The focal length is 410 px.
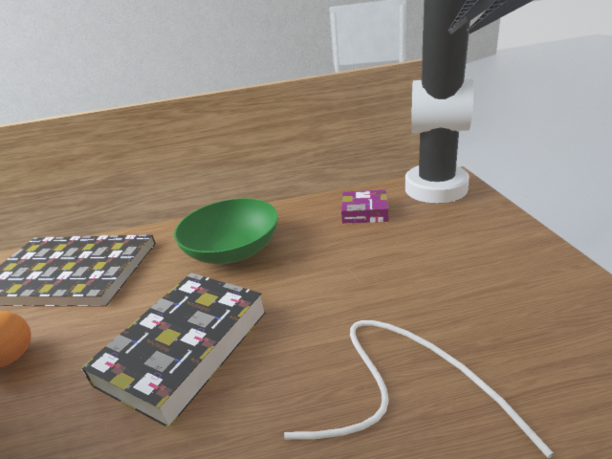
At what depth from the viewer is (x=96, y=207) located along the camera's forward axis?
3.198ft

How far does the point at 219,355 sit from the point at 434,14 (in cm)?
56.2

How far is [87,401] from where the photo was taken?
469 millimetres

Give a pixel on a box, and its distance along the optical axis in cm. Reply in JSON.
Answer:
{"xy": [364, 207], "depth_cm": 72.6}

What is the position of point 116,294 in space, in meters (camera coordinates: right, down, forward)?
(-0.297, 0.101, 0.636)

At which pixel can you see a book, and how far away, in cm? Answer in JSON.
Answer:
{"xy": [175, 347], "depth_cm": 47.7}

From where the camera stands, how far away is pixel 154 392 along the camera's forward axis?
0.426m

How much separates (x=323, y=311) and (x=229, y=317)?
12.7cm

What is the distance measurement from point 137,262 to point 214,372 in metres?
0.304

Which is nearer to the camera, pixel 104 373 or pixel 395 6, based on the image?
pixel 104 373

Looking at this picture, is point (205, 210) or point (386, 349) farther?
point (205, 210)

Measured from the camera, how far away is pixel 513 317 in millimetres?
502

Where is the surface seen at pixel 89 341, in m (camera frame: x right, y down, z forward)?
(-0.294, 0.153, 0.552)

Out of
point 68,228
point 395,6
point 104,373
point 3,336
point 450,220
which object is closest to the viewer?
point 104,373

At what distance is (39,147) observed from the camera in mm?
885

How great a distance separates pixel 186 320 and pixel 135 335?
63 millimetres

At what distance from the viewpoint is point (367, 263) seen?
63.0cm

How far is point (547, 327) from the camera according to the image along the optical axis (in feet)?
1.586

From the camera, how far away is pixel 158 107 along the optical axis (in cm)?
88.6
